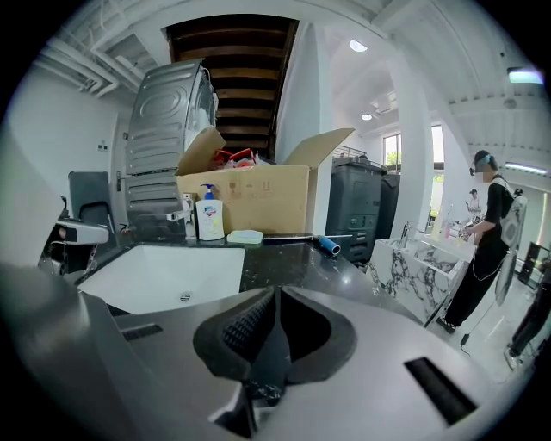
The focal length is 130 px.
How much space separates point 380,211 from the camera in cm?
110.6

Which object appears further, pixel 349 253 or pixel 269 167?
pixel 349 253

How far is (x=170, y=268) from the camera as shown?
0.313 m

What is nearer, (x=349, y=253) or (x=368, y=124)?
(x=349, y=253)

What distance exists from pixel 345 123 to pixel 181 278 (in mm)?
3218

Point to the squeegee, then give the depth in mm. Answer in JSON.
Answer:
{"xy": [325, 245], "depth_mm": 425}

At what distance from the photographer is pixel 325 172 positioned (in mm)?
763

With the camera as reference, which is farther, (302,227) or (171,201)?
(171,201)

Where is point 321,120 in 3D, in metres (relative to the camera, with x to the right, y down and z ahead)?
(0.275, -0.643, 0.679)

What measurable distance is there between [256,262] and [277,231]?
0.241 metres

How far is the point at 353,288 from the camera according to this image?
8.47 inches

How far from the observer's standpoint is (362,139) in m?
2.218

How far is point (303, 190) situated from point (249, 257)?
32.8cm

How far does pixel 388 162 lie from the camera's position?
2.182m

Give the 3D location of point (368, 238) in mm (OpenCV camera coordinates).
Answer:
(847, 158, 1080)

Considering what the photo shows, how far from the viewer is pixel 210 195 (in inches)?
17.20

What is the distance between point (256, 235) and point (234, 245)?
0.088m

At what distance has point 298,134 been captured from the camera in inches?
42.28
